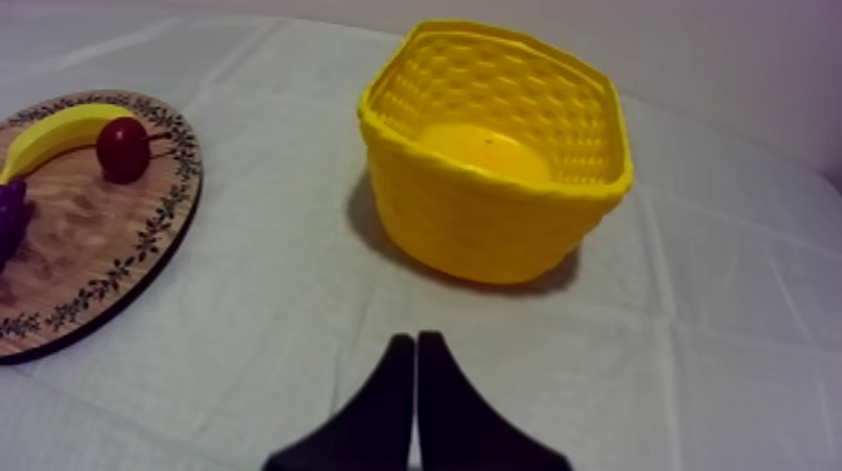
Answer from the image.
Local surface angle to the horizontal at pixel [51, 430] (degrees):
0
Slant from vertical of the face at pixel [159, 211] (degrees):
83
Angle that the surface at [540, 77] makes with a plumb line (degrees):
7
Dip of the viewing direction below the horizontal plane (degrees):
46
